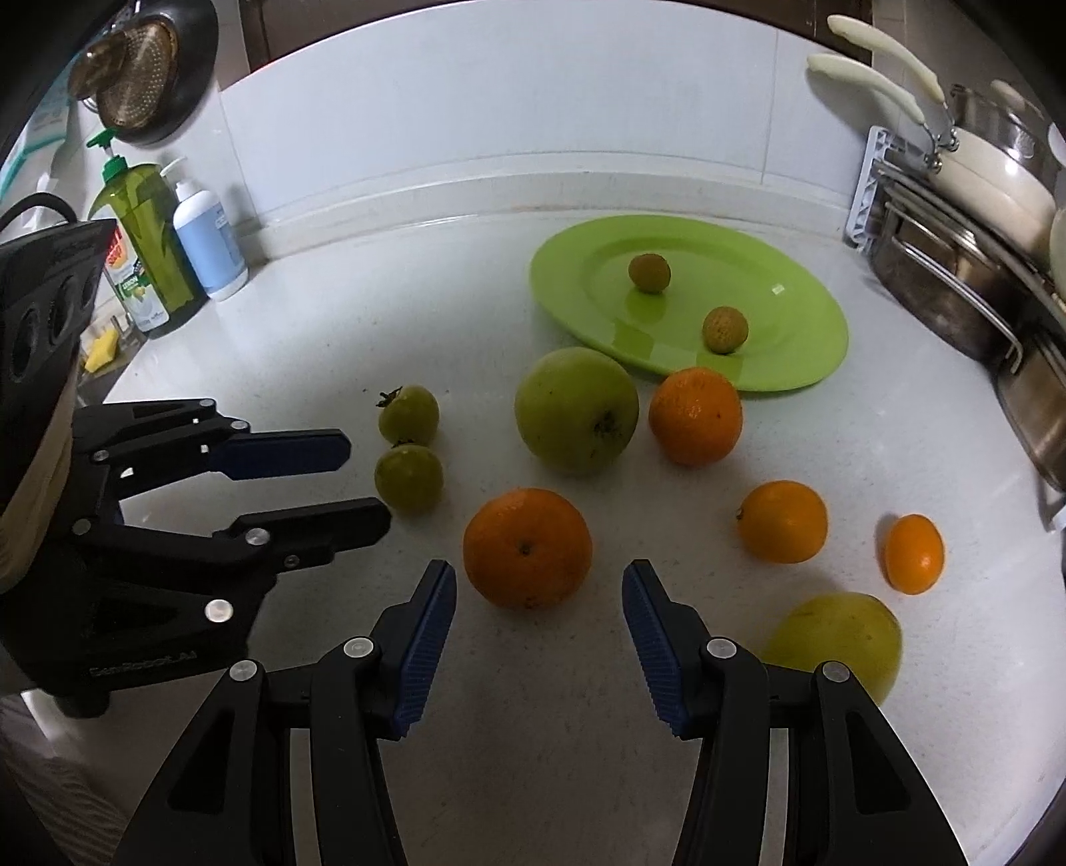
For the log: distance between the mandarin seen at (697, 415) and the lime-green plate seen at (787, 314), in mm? 158
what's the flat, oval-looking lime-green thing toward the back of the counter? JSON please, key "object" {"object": "plate"}
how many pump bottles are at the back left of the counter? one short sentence There are two pump bottles.
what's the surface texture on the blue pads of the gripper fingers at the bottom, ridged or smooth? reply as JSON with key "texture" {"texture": "ridged"}
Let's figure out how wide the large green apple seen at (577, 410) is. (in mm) 48
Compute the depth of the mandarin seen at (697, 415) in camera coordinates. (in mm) 152
